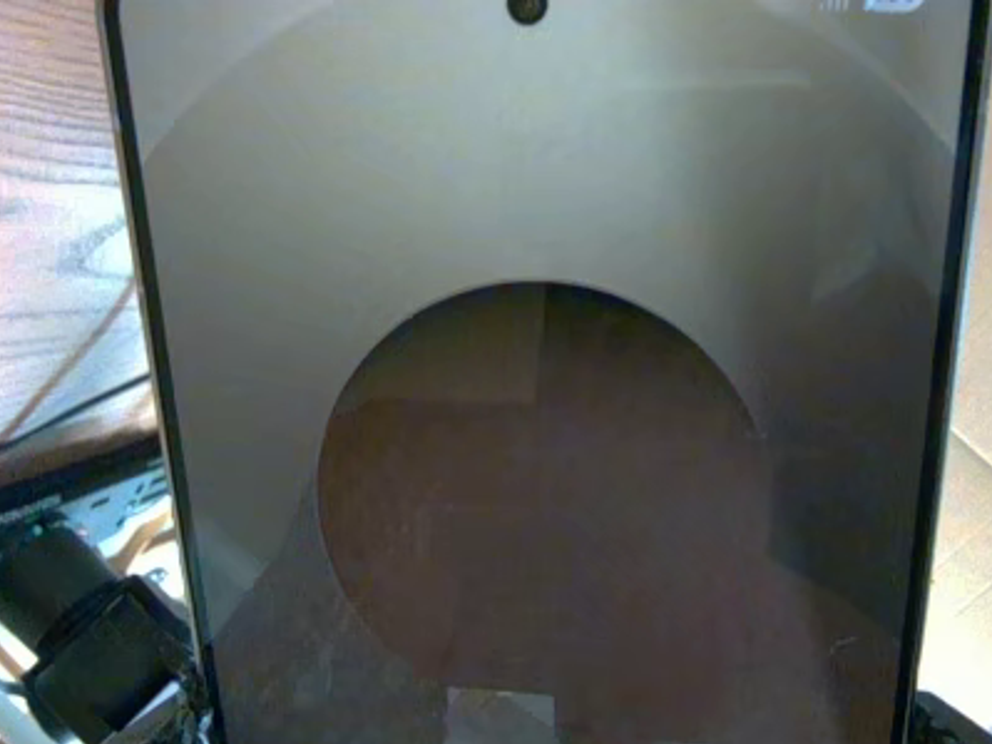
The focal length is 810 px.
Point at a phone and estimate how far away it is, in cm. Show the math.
Pixel: (553, 235)
Endpoints: (167, 447), (943, 447)
Size in the image = 943 − 167 = 776 px
Real size ≈ 8.1 cm
Depth = focal length × real size / size in the image = 810 × 8.1 / 776 = 8.5 cm
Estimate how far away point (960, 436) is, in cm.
81.5
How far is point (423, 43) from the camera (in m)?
0.073
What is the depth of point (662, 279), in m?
0.079
